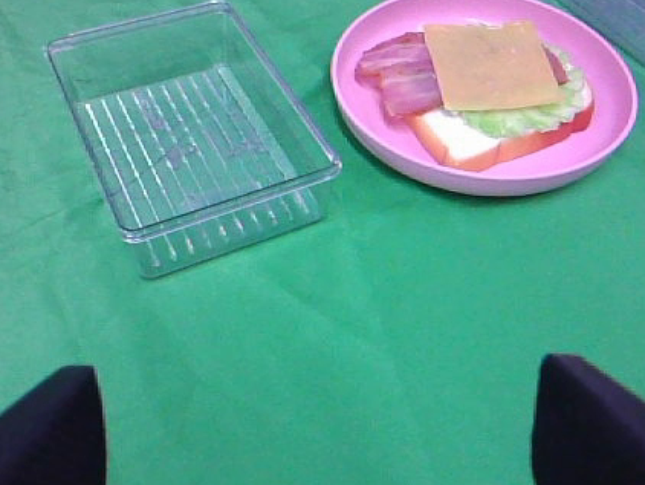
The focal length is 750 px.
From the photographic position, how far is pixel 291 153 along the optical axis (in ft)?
1.673

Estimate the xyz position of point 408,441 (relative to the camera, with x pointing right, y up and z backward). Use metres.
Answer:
(0.043, -0.100, -0.385)

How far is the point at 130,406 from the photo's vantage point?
391mm

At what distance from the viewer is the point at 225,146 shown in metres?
0.516

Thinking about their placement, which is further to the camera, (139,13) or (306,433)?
(139,13)

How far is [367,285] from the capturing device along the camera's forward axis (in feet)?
1.462

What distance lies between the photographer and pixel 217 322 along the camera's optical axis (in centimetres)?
42.5

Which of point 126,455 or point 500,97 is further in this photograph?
point 500,97

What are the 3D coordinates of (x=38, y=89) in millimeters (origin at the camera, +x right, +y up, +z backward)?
(-207, 112, -548)

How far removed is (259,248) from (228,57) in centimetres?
17.9

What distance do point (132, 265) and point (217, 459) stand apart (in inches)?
5.26

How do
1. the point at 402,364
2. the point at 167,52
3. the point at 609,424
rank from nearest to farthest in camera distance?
the point at 609,424 < the point at 402,364 < the point at 167,52

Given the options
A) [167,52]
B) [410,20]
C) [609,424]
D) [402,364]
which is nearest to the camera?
[609,424]

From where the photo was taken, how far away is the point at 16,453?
90mm

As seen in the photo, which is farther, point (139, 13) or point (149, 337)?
point (139, 13)

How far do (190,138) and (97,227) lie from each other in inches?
3.74

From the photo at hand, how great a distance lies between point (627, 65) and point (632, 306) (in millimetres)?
237

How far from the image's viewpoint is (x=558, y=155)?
0.511 m

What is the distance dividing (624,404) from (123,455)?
31.8 centimetres

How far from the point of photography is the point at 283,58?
58.0cm

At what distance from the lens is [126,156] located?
506 millimetres

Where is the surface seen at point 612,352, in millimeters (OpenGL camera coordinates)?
(160, -60, -423)

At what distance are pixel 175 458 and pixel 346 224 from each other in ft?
0.580
